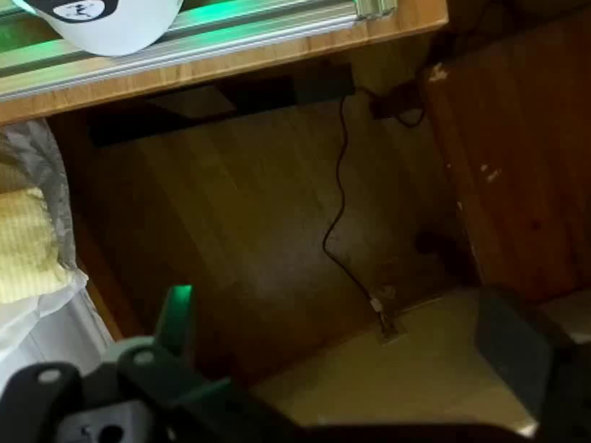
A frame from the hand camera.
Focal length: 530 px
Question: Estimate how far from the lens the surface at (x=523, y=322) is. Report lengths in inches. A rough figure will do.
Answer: 6 in.

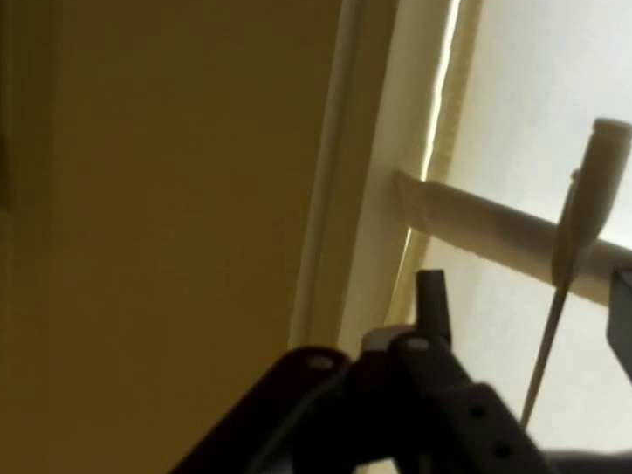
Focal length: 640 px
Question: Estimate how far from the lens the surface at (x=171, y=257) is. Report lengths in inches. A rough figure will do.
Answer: 11 in.

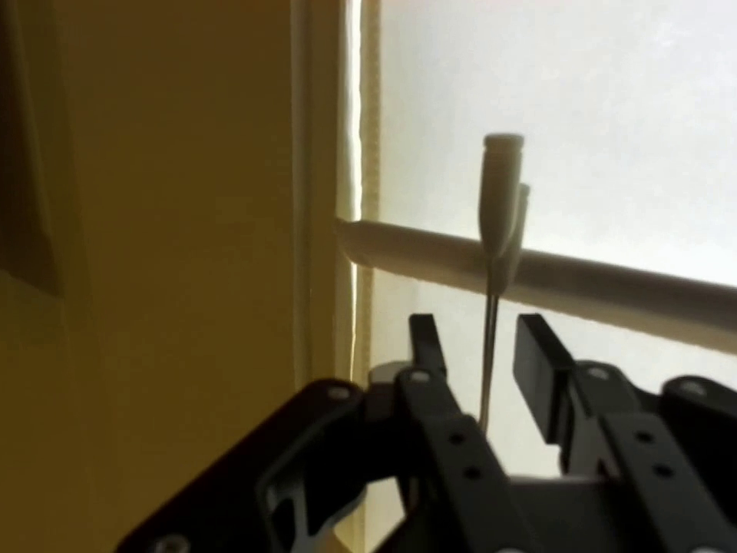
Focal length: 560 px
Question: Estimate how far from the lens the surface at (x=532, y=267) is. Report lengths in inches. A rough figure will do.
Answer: 6 in.

